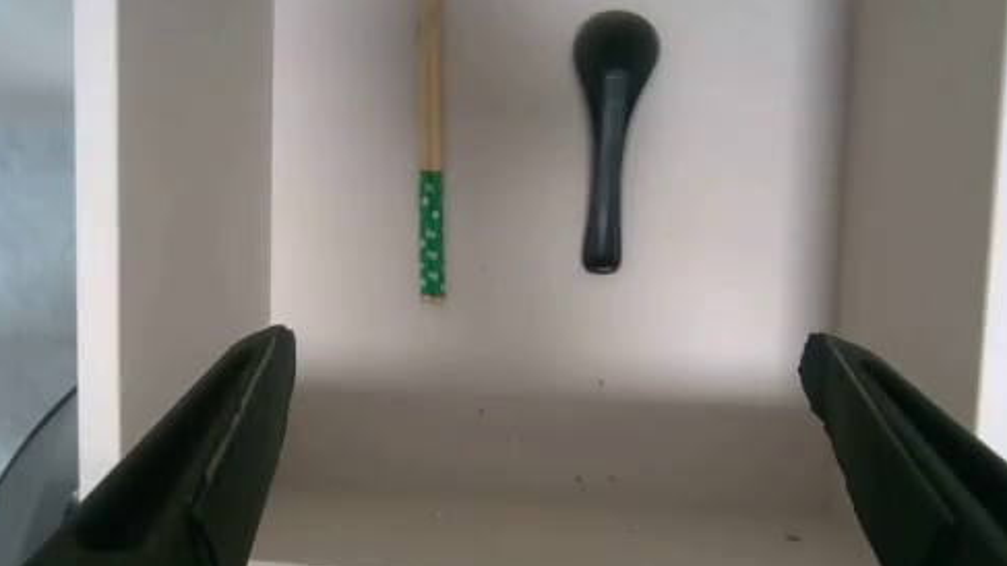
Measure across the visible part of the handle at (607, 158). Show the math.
Physical size ≈ 10.9 cm
Edge pixels: (601, 272), (612, 72)
Apparent size = √((612 − 601)² + (272 − 72)²) = 200 px
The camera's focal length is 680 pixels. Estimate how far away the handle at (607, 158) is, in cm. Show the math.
Depth = focal length × physical size ÷ apparent size = 680 × 10.9 ÷ 200 = 37.1 cm
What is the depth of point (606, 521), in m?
0.360
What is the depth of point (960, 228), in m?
0.292
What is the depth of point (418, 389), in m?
0.403
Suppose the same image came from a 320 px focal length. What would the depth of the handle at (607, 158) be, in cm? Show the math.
Depth = focal length × physical size ÷ apparent size = 320 × 10.9 ÷ 200 = 17.4 cm
